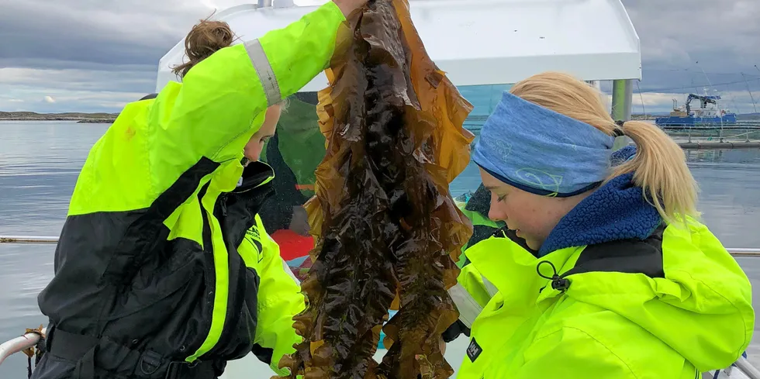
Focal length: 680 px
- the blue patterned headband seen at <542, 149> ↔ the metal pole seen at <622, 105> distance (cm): 100.1
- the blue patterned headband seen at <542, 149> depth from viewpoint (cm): 91.5
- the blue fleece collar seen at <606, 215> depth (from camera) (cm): 88.7
